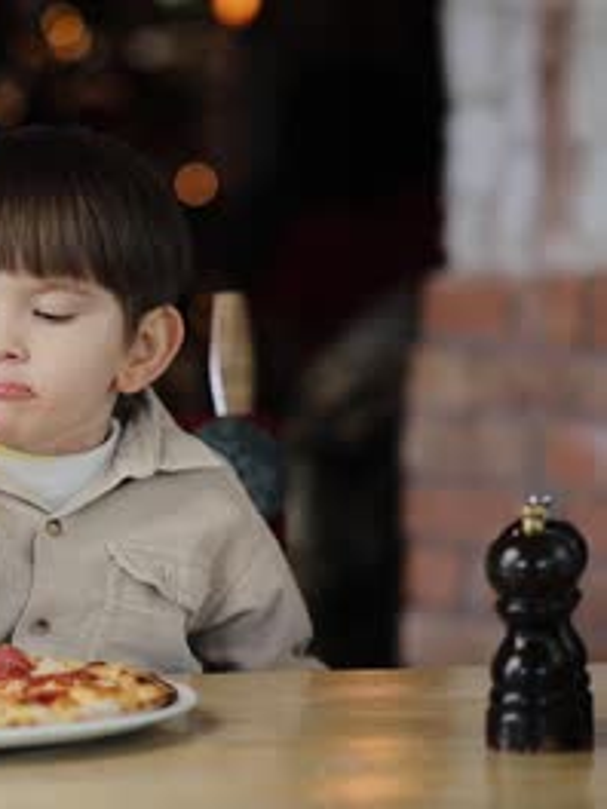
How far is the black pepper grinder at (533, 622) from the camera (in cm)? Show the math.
Opposite edges: (540, 496), (540, 752)
Actual size ~ 12.9 cm
Size in the image = 752 - 496 = 256 px
Focal length ~ 4700 px
Distance = focal length * actual size / size in the image = 4700 * 12.9 / 256 = 236.8 cm
